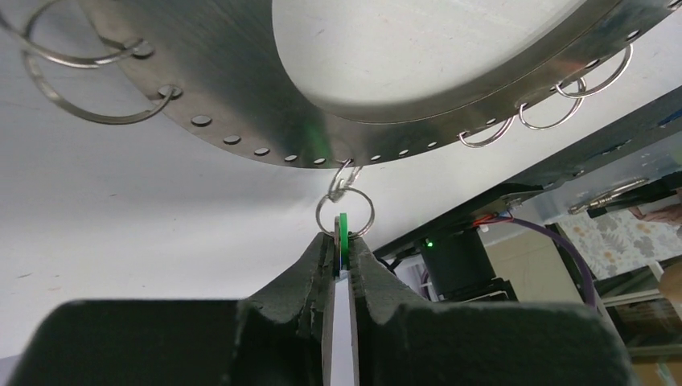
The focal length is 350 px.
greater camera distance (point [611, 64], point [578, 60]):
point [611, 64]
farther target (point [273, 209], point [367, 102]):
point [273, 209]
depth at point [619, 42]:
108 mm
depth at point [574, 149]:
244 mm
estimated depth of point [452, 81]:
113 mm
